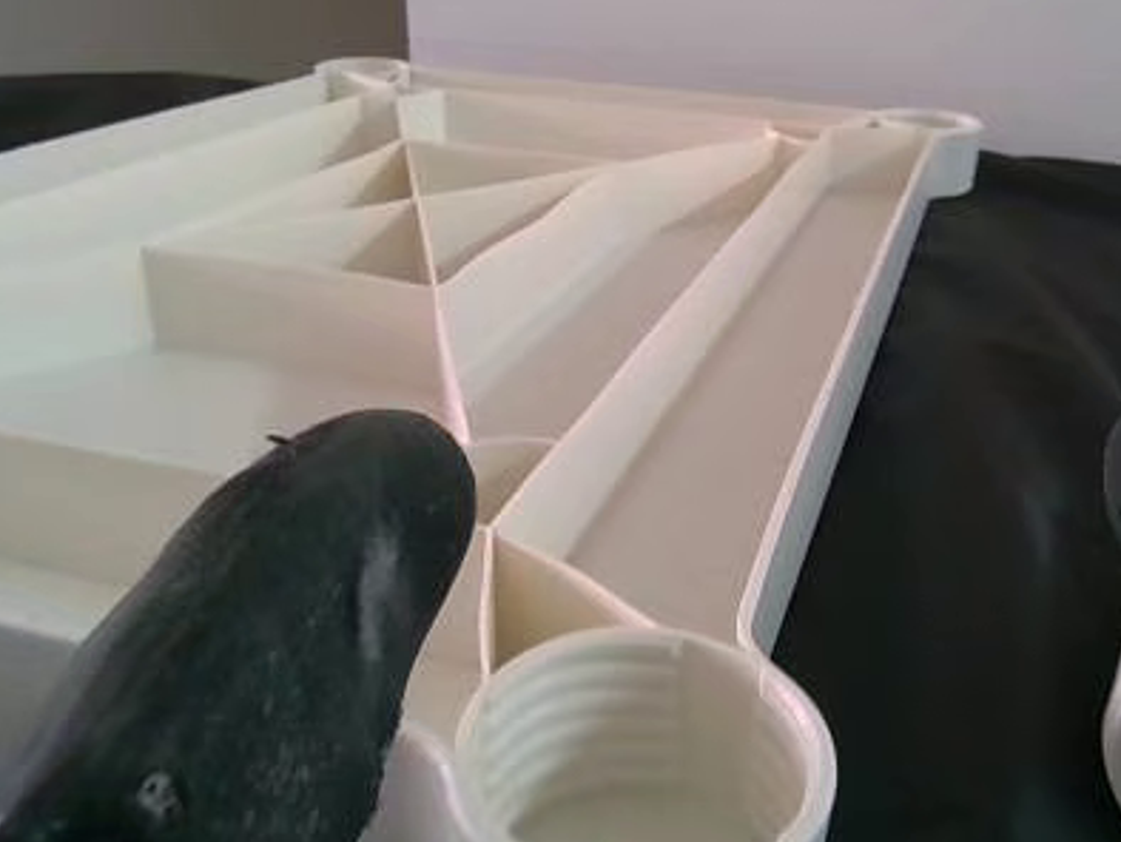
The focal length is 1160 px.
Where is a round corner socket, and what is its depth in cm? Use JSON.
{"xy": [644, 775], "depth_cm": 15.0}
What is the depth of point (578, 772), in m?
0.14
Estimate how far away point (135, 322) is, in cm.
31.1
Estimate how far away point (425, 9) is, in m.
0.71
